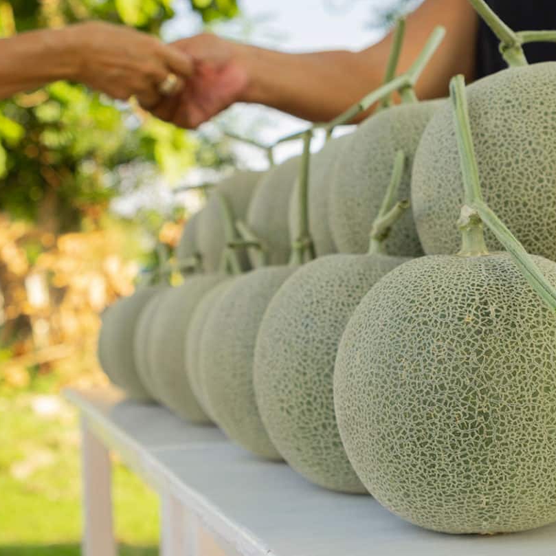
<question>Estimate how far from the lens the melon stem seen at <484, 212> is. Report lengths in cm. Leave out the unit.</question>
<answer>68</answer>
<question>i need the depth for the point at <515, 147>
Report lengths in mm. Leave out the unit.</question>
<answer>731</answer>
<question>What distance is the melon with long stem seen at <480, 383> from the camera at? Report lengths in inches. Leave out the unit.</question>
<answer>26</answer>
